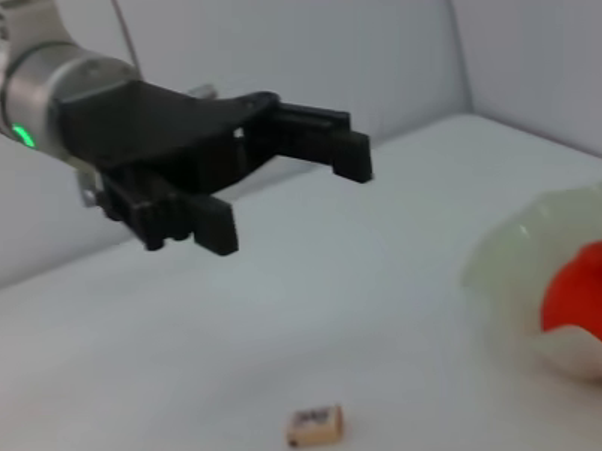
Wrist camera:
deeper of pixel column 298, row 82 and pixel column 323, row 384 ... pixel column 298, row 82
